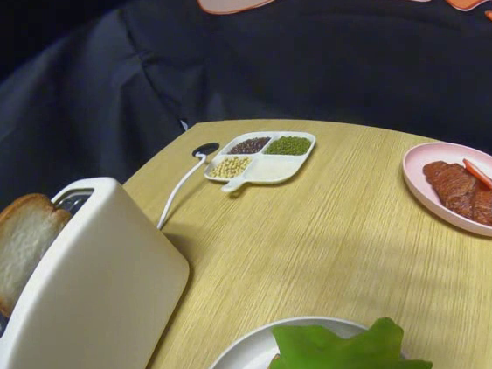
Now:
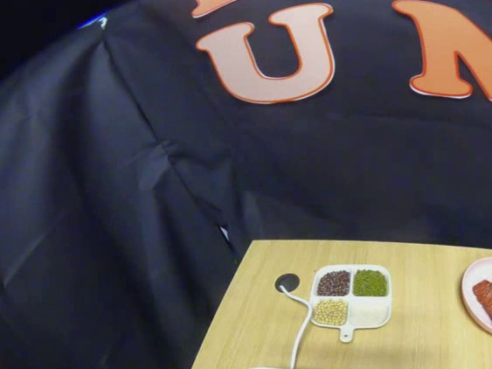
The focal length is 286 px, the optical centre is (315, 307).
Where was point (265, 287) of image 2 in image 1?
[184, 155]
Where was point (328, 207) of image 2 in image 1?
[286, 96]
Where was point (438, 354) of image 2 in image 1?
[346, 224]
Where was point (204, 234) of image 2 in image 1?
[160, 123]
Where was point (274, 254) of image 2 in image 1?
[209, 131]
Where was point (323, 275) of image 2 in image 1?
[243, 140]
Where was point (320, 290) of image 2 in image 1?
[231, 151]
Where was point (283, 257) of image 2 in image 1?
[216, 132]
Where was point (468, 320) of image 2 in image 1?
[405, 193]
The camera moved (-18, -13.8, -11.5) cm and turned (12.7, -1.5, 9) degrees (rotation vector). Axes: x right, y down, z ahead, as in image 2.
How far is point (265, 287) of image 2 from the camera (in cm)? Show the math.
Match in image 1: (184, 155)
Lens distortion: too large to triangulate
Estimated depth ≈ 63.4 cm
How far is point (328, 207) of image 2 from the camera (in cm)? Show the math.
Match in image 1: (286, 96)
Lens distortion: too large to triangulate
Estimated depth ≈ 76.8 cm
